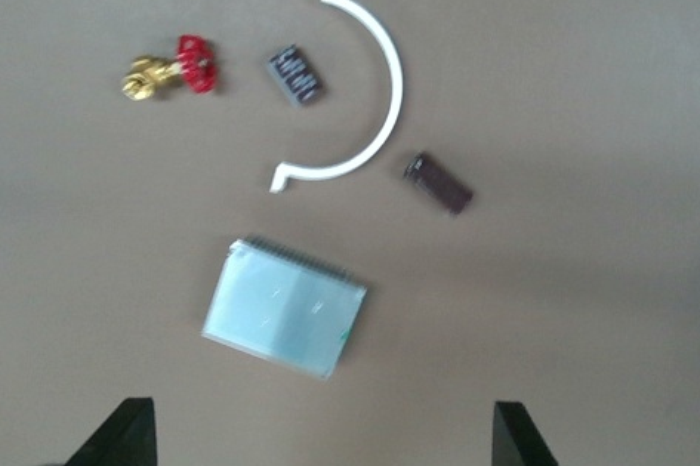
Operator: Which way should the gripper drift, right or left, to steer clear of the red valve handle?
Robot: Right.
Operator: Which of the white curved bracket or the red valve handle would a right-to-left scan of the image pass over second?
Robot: The red valve handle.
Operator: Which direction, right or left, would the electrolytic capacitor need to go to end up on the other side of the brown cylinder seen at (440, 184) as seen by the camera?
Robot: Right.
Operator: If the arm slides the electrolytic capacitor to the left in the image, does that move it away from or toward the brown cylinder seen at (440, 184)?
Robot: Away from.
